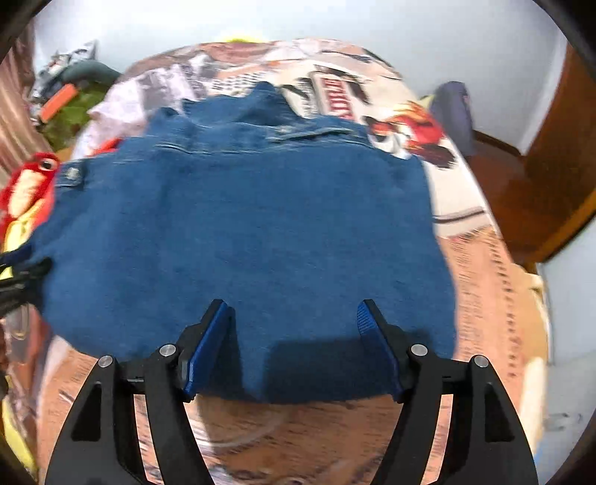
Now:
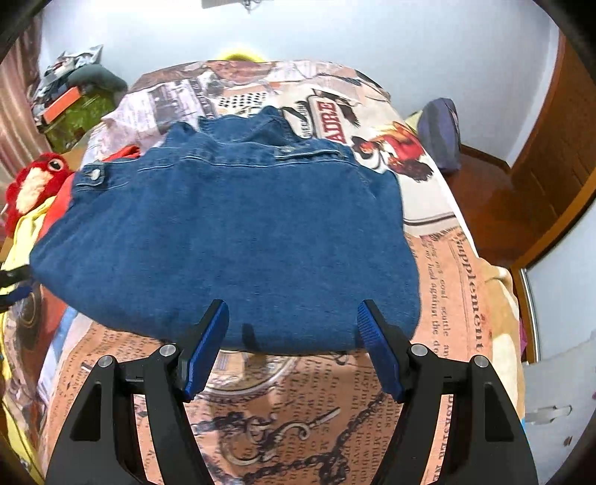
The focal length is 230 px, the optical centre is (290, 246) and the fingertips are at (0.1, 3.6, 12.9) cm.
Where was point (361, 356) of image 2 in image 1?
[375, 396]
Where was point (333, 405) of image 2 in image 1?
[338, 455]
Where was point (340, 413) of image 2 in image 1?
[346, 464]
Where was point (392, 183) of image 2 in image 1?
[416, 170]
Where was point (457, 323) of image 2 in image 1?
[491, 348]
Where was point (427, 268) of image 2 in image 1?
[458, 278]
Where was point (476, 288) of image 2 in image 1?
[511, 303]
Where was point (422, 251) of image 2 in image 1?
[451, 256]
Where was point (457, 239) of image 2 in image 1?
[489, 241]
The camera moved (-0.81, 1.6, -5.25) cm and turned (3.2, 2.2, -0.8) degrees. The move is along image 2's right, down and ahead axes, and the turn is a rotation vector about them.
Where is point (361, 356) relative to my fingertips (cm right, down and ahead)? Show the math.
Same point in image 1: (375, 396)
Lens distortion: too large to triangulate
Depth by eye ≈ 17.3 cm
Right of the camera ≈ 6.0 cm
Down from the camera ≈ 9.3 cm
From the fingertips = (right, down, depth) − fingertips = (6.0, 9.3, 17.3) − (0.1, 3.6, 12.9) = (5.9, 5.7, 4.4) cm
If I closed now, would that point be between the fingertips? no
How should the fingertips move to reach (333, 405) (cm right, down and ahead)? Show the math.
Same point in image 1: (338, 455)
Lens distortion: too large to triangulate
Depth by eye ≈ 14.4 cm
Right of the camera ≈ 3.3 cm
Down from the camera ≈ 12.2 cm
From the fingertips = (right, down, depth) − fingertips = (3.3, 12.2, 14.4) − (0.1, 3.6, 12.9) = (3.2, 8.6, 1.5) cm
If I closed now, would that point be between the fingertips? no
